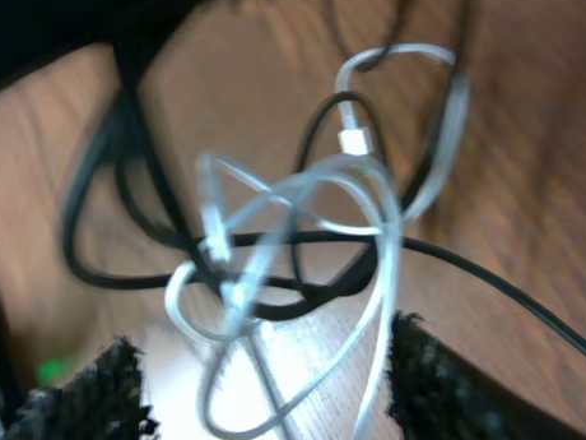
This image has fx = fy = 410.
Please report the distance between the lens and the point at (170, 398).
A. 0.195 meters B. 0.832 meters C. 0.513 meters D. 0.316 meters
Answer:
D
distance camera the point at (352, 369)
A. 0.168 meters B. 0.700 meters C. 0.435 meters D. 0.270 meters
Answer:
D
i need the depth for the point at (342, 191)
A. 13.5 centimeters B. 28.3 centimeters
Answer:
B
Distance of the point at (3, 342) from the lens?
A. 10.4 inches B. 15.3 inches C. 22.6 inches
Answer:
B
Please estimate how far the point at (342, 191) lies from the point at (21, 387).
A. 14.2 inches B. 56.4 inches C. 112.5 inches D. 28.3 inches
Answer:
A
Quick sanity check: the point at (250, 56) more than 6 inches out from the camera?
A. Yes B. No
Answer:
A
